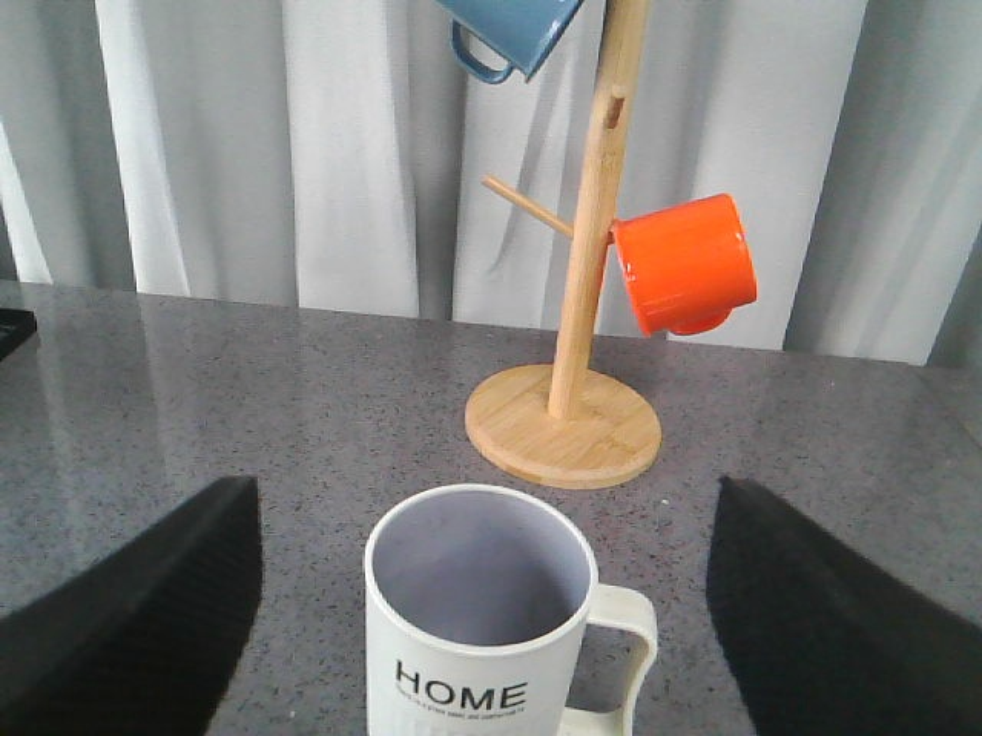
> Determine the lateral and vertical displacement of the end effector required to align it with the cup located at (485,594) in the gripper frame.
Left by 0.2 inches and down by 5.5 inches
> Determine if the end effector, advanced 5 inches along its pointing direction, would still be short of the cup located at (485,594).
Yep
